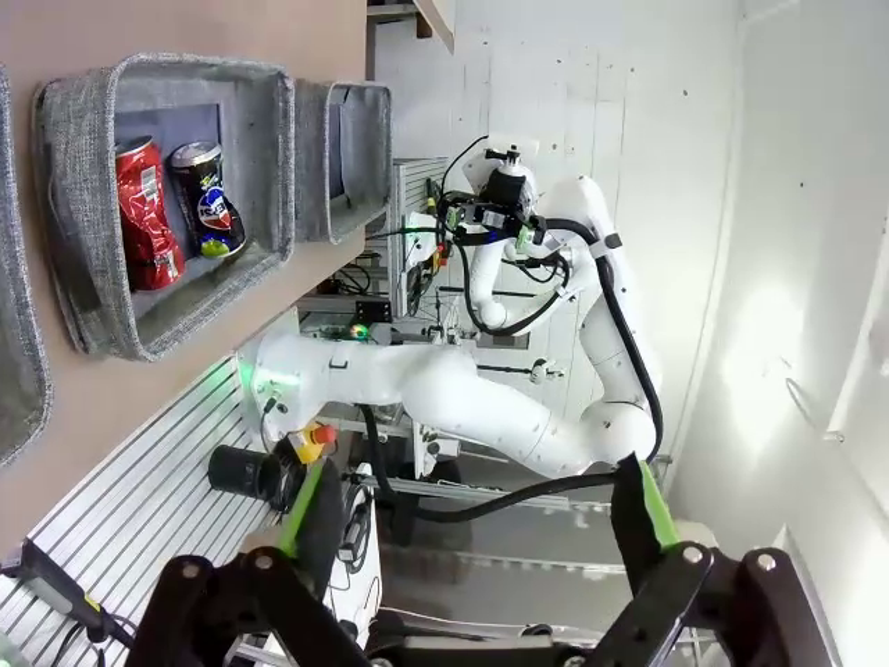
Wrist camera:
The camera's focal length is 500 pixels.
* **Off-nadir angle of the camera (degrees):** 82°
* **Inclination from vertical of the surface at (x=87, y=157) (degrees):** 12°
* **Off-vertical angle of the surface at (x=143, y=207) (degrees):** 76°
